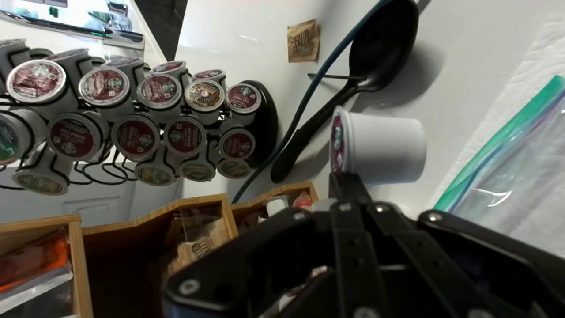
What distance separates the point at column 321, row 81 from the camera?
Roughly 0.419 metres from the viewpoint.
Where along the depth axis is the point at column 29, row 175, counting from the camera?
The point at column 29, row 175 sits about 0.337 metres away.
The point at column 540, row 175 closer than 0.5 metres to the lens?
yep
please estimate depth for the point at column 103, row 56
Close to 1.008 metres.
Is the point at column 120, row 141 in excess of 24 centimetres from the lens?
yep
